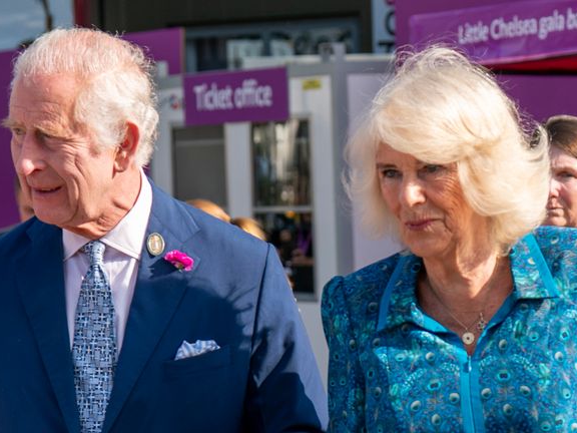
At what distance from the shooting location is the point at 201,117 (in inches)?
362

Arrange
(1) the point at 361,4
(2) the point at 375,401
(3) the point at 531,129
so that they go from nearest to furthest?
(2) the point at 375,401 → (3) the point at 531,129 → (1) the point at 361,4

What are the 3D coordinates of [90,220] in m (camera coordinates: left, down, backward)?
(0.47, 0.01, -2.69)

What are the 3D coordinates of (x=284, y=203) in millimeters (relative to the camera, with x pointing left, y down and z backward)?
(29, -106, -9488)

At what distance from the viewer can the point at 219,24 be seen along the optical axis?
1553cm

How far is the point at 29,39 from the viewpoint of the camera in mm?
14534

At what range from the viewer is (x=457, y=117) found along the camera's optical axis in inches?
93.6

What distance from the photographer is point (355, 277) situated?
2579 mm

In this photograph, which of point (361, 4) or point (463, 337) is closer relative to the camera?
point (463, 337)

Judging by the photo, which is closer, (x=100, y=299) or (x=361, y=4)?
(x=100, y=299)

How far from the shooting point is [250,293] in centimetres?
276

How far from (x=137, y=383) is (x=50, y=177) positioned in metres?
0.52

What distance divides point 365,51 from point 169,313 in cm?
1219

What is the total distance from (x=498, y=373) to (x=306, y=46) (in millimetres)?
12991

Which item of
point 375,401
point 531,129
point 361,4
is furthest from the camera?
point 361,4

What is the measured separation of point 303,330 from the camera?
9.36 ft

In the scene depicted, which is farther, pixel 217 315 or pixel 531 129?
pixel 531 129

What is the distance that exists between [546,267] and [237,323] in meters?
0.76

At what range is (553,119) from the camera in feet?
15.6

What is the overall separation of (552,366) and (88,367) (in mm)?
1087

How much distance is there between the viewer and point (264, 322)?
275 cm

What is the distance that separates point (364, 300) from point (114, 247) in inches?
25.6

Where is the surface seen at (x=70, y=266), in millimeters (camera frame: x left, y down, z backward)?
(541, 123, -2806)
